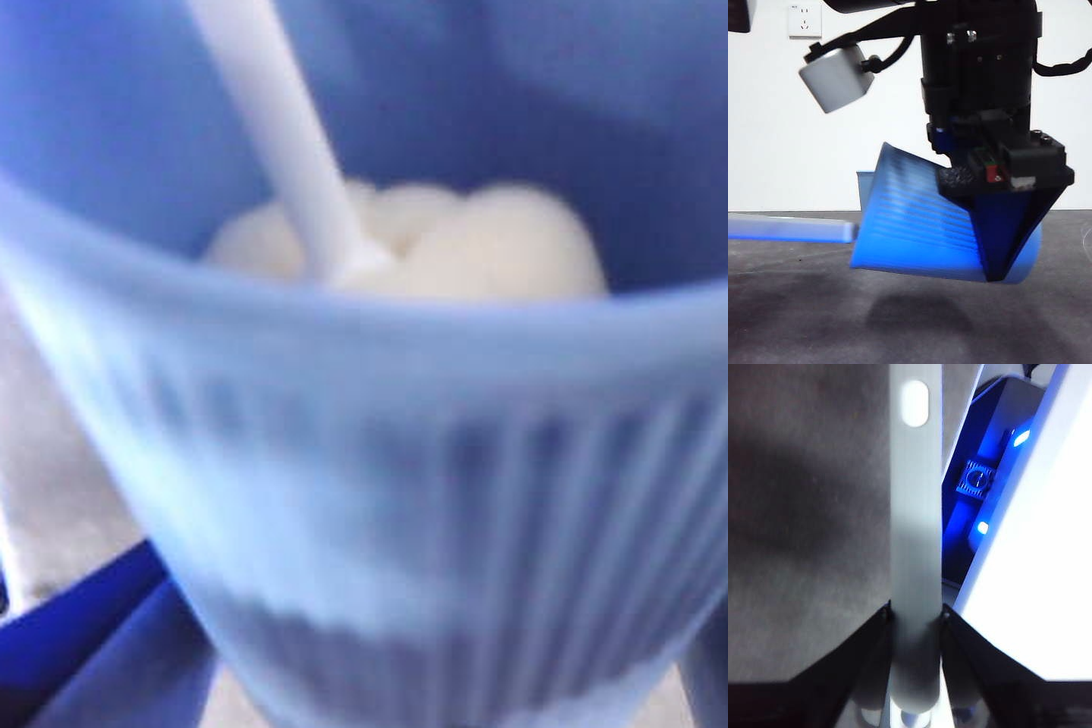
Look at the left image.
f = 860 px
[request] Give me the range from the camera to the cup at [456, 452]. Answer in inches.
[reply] 2.0 inches
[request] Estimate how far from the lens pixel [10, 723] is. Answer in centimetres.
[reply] 6.6 centimetres
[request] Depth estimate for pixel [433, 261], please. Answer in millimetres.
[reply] 112 millimetres
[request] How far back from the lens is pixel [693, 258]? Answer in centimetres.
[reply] 10.0 centimetres
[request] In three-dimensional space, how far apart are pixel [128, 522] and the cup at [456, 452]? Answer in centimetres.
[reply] 14.0 centimetres
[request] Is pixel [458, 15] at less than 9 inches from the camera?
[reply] Yes
